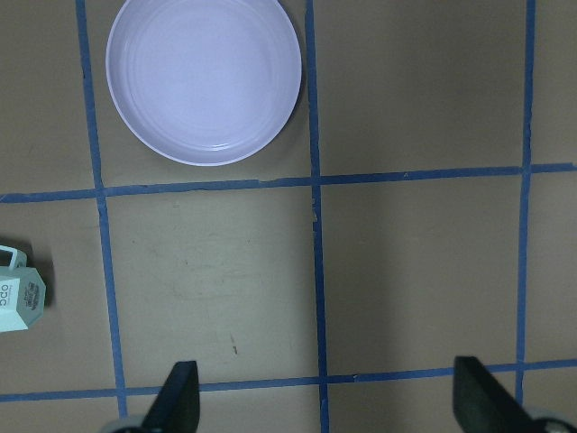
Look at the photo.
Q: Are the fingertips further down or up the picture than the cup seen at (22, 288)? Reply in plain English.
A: The fingertips are further down in the picture.
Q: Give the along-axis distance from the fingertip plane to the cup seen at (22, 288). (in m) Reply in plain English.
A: It's 0.265 m.
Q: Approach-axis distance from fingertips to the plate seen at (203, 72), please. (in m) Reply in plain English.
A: Still 0.309 m.
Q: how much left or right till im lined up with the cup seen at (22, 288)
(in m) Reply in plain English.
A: Maybe 0.292 m to the left.
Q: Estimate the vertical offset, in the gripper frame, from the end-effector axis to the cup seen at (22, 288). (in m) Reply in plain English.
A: For the arm to point straight at the cup seen at (22, 288), its up/down shift in the gripper's frame is 0.045 m down.
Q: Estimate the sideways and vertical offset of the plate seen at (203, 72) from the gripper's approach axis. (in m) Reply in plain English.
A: The in-plane displacement from the gripper axis to the plate seen at (203, 72) amounts to 0.109 m to the left and 0.179 m up.
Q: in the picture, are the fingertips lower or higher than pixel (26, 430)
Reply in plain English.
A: The fingertips are higher in the picture.
